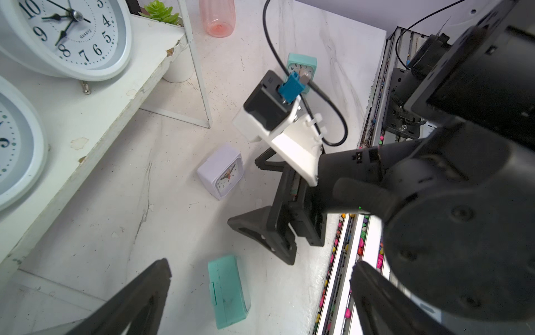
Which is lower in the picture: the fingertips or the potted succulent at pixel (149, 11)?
In the picture, the fingertips appear lower than the potted succulent at pixel (149, 11).

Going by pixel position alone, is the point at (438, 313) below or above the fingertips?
The point at (438, 313) appears below the fingertips in the photo.

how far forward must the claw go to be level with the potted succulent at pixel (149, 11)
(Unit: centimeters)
It's 34 cm.

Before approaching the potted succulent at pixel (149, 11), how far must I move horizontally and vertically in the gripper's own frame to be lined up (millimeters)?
You'd move 195 mm left and 165 mm up.

